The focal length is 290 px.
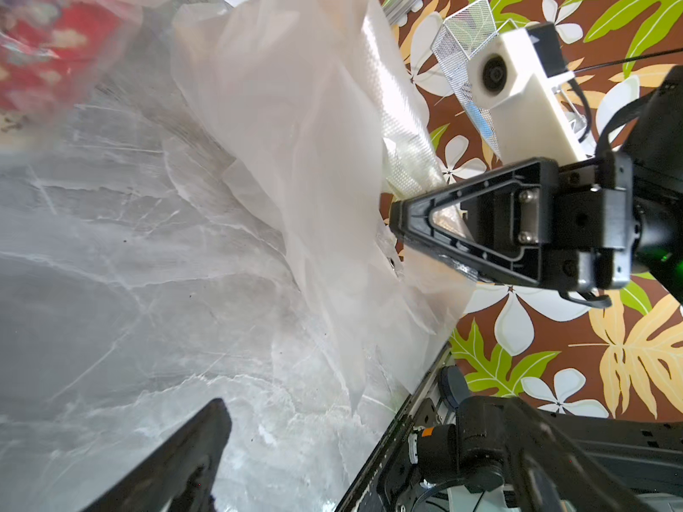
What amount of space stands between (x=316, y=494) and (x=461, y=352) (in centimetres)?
48.8

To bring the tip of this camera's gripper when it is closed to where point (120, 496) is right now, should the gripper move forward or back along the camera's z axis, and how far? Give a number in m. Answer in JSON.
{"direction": "back", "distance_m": 0.031}

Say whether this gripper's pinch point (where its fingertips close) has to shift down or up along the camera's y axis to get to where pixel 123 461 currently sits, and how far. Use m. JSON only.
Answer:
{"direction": "down", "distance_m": 0.071}

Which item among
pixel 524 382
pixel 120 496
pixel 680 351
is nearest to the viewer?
pixel 120 496

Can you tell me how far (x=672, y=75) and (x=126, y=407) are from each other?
1.271 ft

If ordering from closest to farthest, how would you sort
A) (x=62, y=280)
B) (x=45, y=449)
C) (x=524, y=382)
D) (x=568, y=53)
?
(x=45, y=449), (x=62, y=280), (x=568, y=53), (x=524, y=382)

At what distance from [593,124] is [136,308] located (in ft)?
2.35

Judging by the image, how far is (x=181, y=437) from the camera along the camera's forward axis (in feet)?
0.26

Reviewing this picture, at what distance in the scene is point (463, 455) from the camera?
1.088 feet

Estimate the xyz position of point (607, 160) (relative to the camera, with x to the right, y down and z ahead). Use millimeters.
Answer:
(130, -44, 129)

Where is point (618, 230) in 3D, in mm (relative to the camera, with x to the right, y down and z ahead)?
(131, -11, 125)

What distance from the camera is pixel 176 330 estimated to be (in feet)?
0.81

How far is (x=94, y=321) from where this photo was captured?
0.21 metres

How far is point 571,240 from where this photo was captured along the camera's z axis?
0.14m

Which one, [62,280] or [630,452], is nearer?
[62,280]

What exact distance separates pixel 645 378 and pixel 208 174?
76.5cm

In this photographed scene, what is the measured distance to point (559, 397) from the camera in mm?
551

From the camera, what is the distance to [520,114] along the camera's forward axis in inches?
6.66

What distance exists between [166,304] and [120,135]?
0.15 metres

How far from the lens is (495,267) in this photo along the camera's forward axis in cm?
14.3

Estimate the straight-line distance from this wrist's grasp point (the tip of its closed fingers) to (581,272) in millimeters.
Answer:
121

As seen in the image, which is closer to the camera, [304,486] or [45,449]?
[45,449]

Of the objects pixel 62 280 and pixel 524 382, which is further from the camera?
pixel 524 382

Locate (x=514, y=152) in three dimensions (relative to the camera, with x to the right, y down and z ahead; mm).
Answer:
(115, -65, 181)

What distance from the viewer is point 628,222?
125mm

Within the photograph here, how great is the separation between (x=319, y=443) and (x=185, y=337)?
170mm

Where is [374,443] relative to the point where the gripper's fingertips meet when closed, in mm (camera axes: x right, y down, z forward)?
(35, 174, 270)
